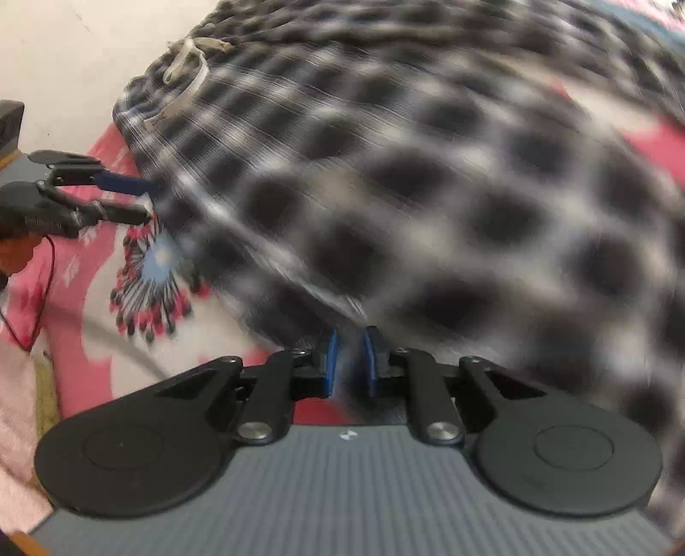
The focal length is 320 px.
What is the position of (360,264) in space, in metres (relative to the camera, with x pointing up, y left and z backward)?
(0.013, -0.007, -0.186)

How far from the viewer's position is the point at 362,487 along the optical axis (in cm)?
4.6

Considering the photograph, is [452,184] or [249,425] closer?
[249,425]

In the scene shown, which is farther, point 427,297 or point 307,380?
point 427,297

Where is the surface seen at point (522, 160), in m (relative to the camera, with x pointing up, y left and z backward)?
(0.088, -0.119, -0.184)

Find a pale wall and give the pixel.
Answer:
(77, 43)

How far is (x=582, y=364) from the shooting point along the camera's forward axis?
0.129m

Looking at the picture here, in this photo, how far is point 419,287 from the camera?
6.69 inches

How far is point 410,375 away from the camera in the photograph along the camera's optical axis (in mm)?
86

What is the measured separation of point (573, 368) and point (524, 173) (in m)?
0.127

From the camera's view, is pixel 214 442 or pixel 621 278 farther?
pixel 621 278

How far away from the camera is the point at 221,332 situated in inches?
8.35

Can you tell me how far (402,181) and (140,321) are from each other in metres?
0.246

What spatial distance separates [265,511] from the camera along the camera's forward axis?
4.0 cm

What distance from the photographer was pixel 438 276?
0.169 metres

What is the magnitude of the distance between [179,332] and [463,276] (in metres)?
0.206

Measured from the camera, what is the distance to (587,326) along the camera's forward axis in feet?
0.437

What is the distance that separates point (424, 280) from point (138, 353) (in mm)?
237
